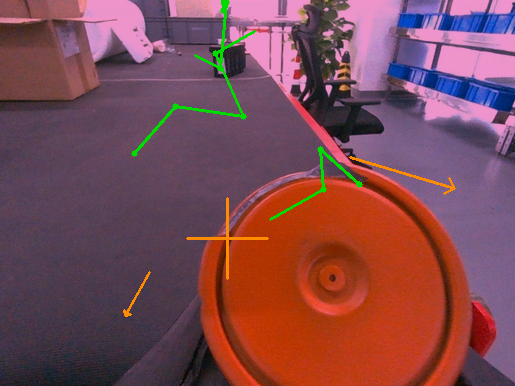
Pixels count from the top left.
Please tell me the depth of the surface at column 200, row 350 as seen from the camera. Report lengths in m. 0.067 m.
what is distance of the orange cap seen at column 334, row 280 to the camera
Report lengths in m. 0.068 m.
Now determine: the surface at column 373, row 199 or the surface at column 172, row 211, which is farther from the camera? The surface at column 172, row 211.
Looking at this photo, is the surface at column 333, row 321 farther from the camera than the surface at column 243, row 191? No.
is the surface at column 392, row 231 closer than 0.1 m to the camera Yes.
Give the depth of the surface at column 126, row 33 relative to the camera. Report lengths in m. 1.763 m.
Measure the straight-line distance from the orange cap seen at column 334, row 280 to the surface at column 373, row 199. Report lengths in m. 0.019 m.
